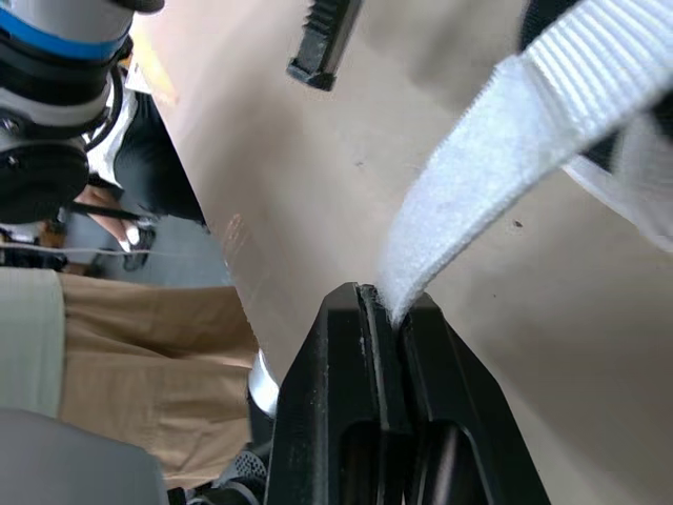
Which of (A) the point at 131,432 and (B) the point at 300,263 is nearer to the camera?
(B) the point at 300,263

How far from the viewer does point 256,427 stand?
0.39 metres

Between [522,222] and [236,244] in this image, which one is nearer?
[522,222]

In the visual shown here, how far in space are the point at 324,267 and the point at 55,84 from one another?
0.15 m

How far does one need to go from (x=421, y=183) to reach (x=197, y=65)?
0.29 m

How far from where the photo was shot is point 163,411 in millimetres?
611

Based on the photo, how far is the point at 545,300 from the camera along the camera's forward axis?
0.10m

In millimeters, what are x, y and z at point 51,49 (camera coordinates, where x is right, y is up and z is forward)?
(-121, 85, 171)

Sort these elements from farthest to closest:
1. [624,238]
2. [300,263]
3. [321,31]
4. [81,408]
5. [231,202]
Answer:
1. [81,408]
2. [231,202]
3. [300,263]
4. [321,31]
5. [624,238]

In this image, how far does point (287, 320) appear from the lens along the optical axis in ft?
0.56

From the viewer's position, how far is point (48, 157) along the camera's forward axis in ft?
0.70

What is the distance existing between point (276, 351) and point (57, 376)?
517mm

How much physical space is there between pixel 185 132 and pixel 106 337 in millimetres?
496

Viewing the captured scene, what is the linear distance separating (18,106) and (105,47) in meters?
0.05

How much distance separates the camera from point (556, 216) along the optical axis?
10.2cm

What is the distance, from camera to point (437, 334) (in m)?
0.07

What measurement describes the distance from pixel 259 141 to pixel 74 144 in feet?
0.34

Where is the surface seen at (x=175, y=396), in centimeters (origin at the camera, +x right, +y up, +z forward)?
(-25.2, -21.9, 63.1)

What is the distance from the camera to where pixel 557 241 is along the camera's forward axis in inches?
3.95

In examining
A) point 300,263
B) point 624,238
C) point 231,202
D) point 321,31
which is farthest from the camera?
point 231,202

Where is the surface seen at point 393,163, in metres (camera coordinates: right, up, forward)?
(0.019, 0.032, 0.147)

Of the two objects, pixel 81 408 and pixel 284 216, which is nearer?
pixel 284 216

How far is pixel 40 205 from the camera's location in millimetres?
233
